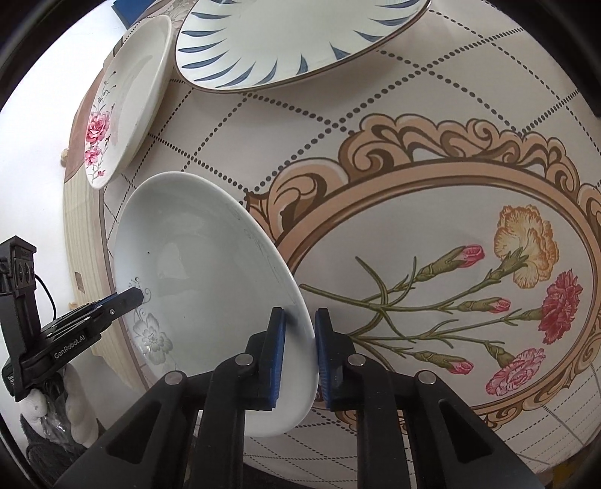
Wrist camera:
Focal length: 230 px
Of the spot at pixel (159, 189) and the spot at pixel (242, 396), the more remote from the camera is the spot at pixel (159, 189).
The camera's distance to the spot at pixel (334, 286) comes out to 12.6 cm.
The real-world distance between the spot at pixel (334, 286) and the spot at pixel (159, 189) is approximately 12.9 cm.
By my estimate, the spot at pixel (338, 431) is 14.8 cm from the camera.
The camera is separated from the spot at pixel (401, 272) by 11.1 cm.
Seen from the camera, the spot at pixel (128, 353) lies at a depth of 28.3 cm.
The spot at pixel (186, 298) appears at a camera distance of 16.6 cm.
